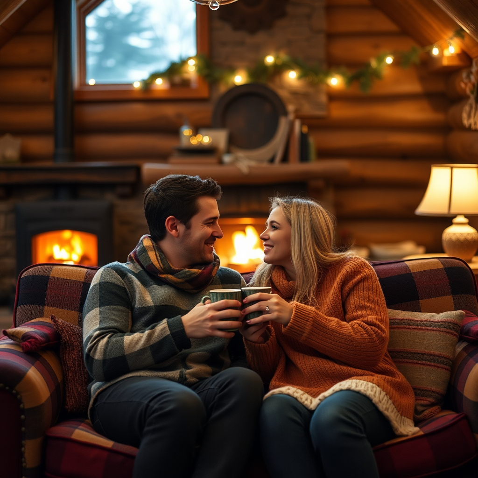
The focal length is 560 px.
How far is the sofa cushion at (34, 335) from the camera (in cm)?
179.1
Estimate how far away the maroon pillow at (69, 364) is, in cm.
184.9
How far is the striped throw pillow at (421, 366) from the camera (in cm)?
192.2
